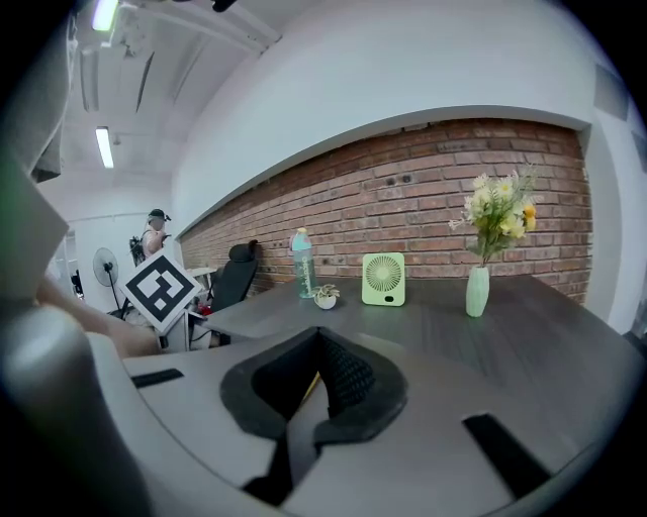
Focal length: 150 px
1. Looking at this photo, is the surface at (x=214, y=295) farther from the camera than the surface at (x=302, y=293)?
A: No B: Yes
B
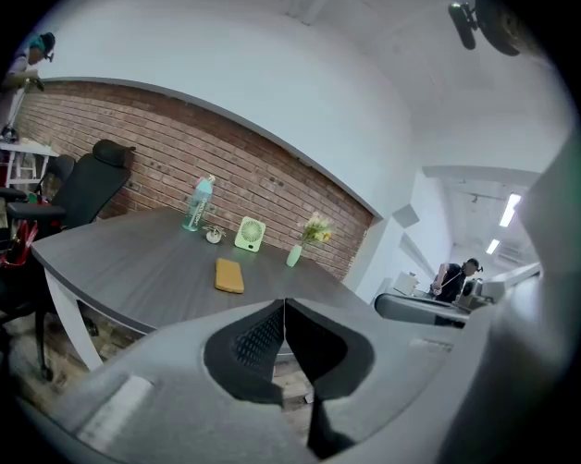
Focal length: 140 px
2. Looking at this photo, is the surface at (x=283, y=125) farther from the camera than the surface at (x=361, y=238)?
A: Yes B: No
B
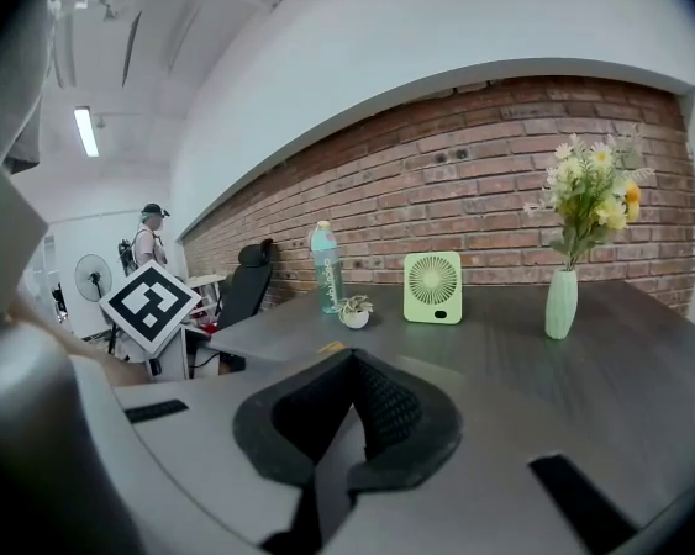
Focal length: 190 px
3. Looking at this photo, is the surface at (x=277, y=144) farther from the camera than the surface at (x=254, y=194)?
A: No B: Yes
A
